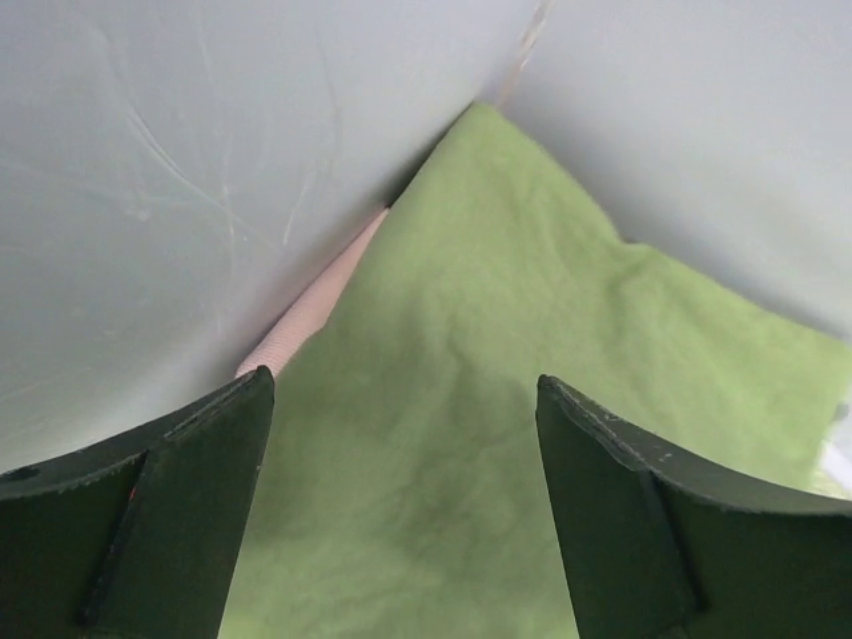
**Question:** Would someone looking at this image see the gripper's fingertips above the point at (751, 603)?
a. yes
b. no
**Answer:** a

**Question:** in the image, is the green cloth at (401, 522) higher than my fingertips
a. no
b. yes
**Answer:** a

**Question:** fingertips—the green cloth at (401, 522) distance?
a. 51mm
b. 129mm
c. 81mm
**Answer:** c

